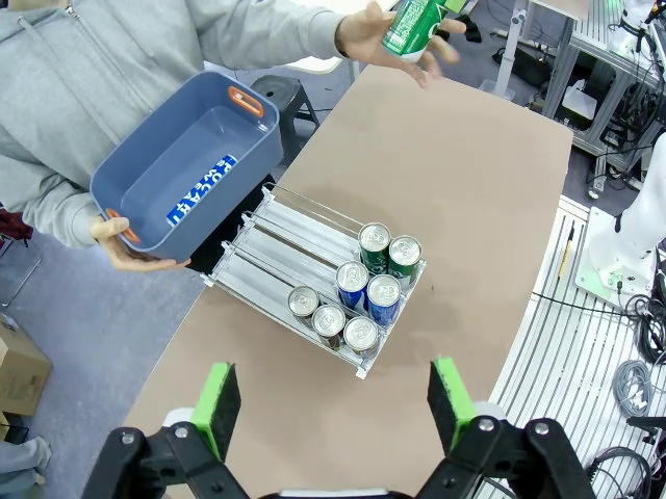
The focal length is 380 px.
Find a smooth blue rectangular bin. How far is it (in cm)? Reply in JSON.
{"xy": [204, 148], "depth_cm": 64.0}
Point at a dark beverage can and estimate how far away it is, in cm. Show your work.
Pixel: (382, 286)
Endpoints: (368, 300), (399, 300)
Size in the image = 399 - 368 = 31 px
Real size ≈ 4.6 cm
Depth = focal length × real size / size in the image = 380 × 4.6 / 31 = 56.4 cm
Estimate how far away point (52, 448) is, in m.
1.424
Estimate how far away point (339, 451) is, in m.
0.598
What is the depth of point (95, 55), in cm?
45.2
